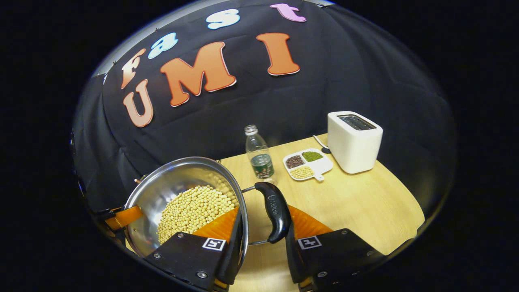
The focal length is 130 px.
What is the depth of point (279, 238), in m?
0.085
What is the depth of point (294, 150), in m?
0.563
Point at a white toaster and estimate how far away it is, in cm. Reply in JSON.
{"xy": [354, 132], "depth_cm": 27.7}
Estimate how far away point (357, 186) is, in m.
0.288
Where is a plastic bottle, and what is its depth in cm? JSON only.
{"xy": [256, 148], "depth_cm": 32.8}
